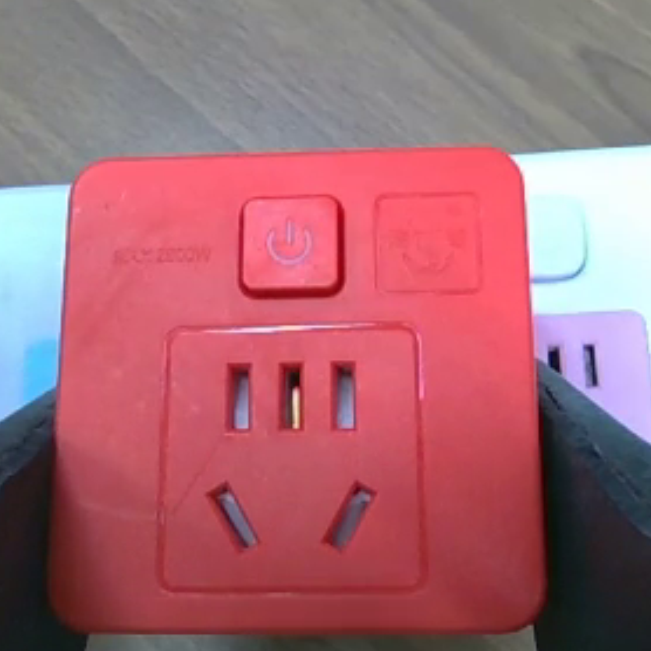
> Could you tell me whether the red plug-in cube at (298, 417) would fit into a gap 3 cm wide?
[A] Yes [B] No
[B] No
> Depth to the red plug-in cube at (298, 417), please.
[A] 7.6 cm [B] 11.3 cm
[B] 11.3 cm
